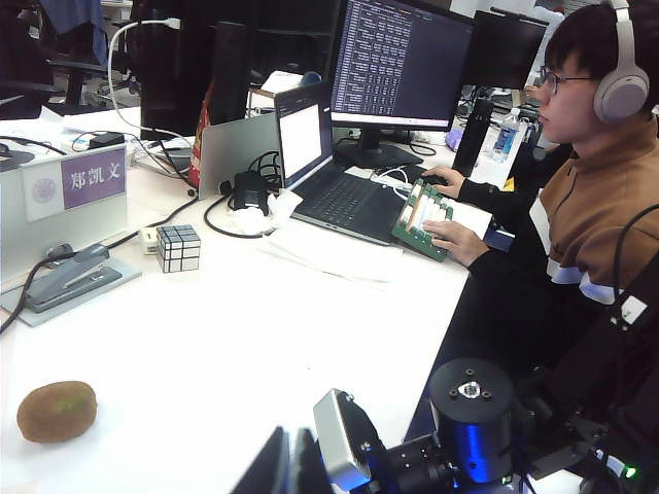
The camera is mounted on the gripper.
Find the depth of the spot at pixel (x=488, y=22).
It's roughly 247.0 centimeters from the lens.
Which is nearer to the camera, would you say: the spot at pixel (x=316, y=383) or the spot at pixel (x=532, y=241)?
Looks like the spot at pixel (x=316, y=383).
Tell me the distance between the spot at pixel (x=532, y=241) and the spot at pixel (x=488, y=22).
Looks like 177.4 centimeters.
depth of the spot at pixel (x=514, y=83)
273.2 centimeters, roughly.
